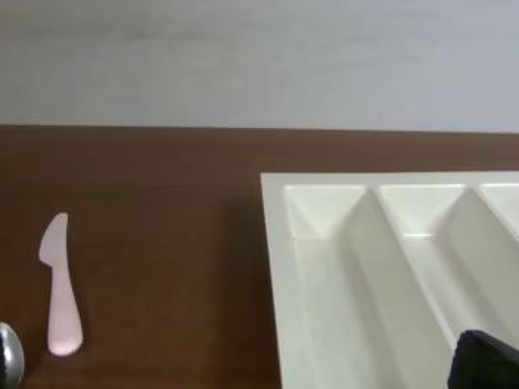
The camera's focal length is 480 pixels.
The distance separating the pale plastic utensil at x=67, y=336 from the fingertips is 9.6 inches.
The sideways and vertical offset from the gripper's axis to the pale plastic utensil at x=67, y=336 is 4.1 inches to the left and 5.8 inches down.
